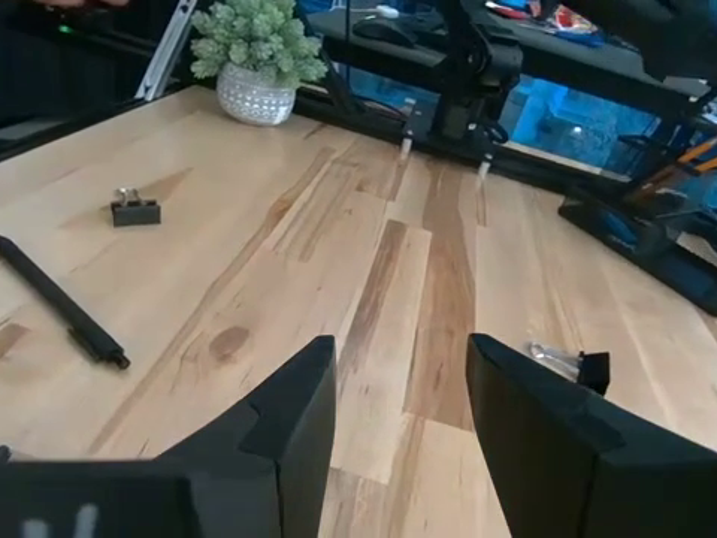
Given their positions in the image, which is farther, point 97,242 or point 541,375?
point 97,242

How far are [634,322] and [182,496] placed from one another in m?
0.458

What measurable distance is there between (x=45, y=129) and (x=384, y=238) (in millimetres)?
337

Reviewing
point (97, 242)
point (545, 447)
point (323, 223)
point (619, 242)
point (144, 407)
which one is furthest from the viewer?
point (619, 242)

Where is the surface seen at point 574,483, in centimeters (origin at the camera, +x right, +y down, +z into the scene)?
(2.8, 2.8, 6.3)

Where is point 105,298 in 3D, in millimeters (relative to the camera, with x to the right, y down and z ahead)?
(-154, 18, 295)

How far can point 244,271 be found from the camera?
0.350 meters

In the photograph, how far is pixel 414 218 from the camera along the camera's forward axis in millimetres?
483

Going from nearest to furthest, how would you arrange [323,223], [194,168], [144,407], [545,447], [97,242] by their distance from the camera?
[545,447]
[144,407]
[97,242]
[323,223]
[194,168]

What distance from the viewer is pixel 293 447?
2.53 inches

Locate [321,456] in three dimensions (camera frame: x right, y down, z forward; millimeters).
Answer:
(-6, 33, 85)

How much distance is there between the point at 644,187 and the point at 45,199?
611 millimetres

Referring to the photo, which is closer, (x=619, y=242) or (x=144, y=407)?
(x=144, y=407)

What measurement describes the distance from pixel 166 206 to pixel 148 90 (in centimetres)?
26.6

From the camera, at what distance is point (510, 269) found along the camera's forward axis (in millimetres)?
444

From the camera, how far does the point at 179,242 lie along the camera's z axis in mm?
359

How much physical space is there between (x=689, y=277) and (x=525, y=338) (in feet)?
0.846

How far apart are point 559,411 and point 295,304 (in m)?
0.274

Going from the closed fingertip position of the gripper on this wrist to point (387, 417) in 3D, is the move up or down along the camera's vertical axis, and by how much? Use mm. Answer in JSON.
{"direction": "down", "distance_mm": 64}

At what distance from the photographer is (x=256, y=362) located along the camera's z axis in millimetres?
281

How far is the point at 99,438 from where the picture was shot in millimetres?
221

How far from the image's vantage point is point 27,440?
21.2cm

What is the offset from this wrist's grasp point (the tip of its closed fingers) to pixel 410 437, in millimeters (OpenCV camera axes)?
(17, 73, 154)

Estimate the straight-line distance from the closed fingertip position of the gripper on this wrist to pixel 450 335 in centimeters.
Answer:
24.3

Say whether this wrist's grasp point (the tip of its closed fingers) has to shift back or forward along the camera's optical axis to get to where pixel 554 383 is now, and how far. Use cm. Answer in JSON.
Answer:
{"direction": "back", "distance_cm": 3.0}

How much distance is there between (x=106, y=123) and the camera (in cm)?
49.8

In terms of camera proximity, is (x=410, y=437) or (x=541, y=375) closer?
(x=541, y=375)
